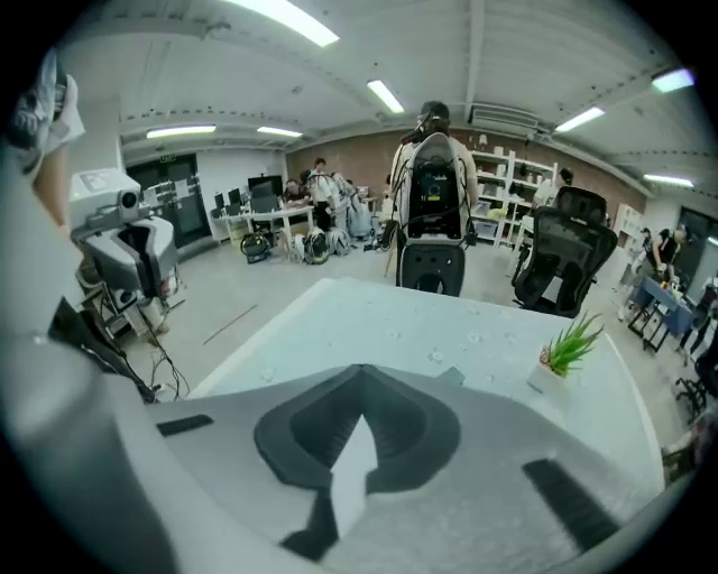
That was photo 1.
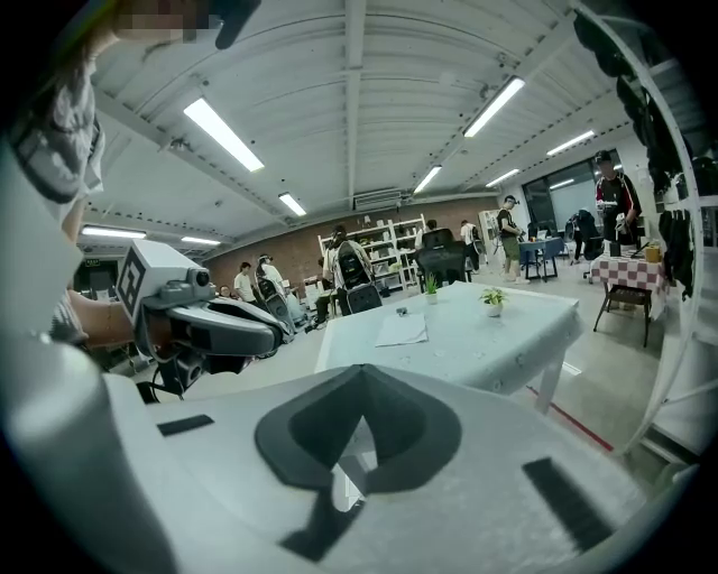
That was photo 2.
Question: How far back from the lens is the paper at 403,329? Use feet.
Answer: 1.7

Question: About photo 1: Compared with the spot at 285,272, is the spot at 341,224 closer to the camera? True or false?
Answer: false

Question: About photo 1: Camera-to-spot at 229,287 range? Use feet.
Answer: 6.4

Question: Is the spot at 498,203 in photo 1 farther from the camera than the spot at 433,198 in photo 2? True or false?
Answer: false

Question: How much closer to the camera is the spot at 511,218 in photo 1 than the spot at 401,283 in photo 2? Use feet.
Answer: 6.7

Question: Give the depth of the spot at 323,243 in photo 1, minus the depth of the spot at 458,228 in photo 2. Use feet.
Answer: -8.1

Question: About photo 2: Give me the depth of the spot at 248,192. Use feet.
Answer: 8.9

